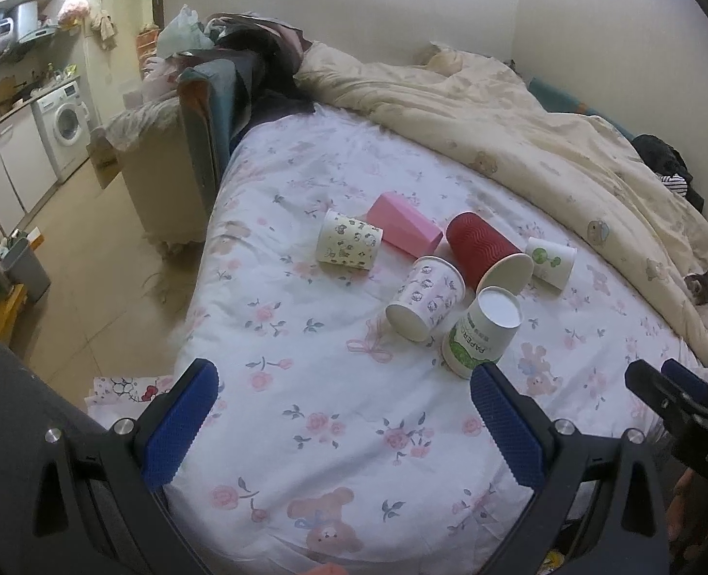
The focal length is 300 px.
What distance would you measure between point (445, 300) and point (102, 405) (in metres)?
0.719

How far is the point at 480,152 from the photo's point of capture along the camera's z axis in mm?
566

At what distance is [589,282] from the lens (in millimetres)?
391

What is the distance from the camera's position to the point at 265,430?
222 millimetres

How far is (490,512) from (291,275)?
338 mm

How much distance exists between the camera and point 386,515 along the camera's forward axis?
183mm

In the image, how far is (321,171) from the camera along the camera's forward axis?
52.5cm

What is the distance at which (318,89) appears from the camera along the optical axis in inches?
34.09

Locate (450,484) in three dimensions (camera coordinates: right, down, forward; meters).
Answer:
(0.083, 0.168, 0.205)

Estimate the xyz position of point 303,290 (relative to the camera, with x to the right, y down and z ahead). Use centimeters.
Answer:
(-5.9, 0.3, 34.5)

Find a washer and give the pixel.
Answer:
[63, 124]

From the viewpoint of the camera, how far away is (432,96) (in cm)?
74.9

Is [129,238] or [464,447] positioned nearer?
[464,447]

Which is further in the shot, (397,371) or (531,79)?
(531,79)

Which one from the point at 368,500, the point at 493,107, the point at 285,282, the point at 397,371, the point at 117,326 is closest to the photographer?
the point at 368,500

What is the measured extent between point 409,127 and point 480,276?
0.524 m

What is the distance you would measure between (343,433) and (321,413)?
0.087 feet

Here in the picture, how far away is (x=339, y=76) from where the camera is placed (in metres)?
0.819
